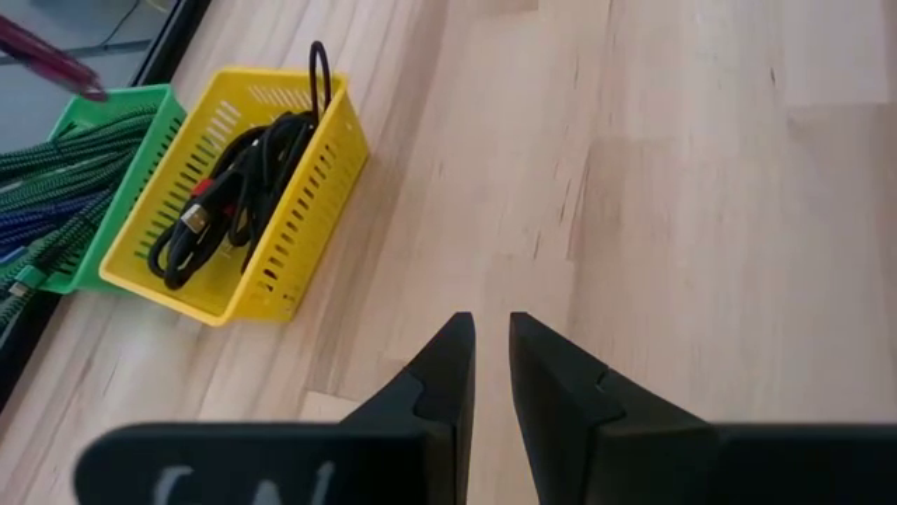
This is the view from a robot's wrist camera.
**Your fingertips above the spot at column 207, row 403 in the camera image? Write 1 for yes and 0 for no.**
1.

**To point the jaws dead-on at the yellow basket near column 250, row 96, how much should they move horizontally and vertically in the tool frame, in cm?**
Just 14.7 cm to the left and 5.3 cm up.

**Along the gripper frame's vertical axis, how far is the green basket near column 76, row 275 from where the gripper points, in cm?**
For the arm to point straight at the green basket near column 76, row 275, its up/down shift in gripper coordinates is 5.4 cm down.

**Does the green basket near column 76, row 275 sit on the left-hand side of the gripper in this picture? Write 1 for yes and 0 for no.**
1

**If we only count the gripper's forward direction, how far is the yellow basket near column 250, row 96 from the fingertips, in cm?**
22.6 cm forward.

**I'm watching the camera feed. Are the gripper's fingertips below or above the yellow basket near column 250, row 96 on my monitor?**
In the photo, the gripper's fingertips are below the yellow basket near column 250, row 96.

